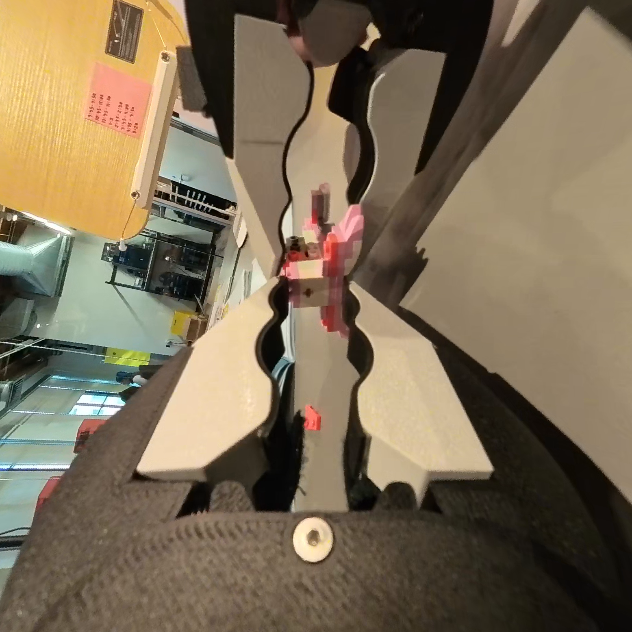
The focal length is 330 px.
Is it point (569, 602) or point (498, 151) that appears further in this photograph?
point (498, 151)

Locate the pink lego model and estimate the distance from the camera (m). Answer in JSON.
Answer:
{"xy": [318, 281], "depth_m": 0.141}

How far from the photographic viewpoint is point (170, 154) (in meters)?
4.19

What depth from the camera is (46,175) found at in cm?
48.2

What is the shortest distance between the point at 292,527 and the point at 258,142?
11.7cm

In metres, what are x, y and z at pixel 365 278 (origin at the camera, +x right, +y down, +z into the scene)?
(0.030, -0.022, 0.191)

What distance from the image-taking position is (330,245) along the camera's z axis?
0.432 ft

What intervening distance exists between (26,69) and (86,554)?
658 millimetres

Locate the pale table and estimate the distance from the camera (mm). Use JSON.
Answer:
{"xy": [561, 180], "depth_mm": 103}

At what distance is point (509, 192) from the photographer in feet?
0.39

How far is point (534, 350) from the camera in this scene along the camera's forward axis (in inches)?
3.90

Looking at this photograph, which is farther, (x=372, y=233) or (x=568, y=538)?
(x=372, y=233)

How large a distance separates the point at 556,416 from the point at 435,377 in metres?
0.04

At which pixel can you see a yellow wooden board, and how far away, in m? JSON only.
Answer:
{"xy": [67, 94], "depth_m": 0.464}

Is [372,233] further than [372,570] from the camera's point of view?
Yes

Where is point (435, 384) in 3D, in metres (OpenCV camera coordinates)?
(0.031, 0.017, 0.083)

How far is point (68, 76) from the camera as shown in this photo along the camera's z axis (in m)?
0.46

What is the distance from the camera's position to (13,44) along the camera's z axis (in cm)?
44.5

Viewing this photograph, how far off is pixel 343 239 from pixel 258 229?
38 mm

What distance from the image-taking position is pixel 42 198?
488 mm
